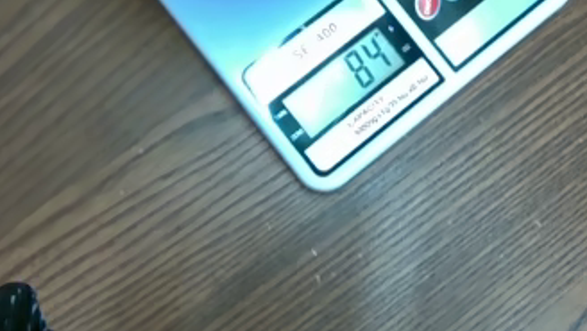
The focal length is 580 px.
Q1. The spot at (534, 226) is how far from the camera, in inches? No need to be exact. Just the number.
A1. 10

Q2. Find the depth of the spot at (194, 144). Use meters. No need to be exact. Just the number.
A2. 0.26

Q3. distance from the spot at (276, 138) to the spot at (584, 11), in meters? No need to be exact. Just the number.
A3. 0.16

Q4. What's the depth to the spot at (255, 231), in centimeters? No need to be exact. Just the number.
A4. 25

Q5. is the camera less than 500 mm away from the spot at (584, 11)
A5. yes

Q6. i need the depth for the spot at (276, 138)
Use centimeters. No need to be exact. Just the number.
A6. 24

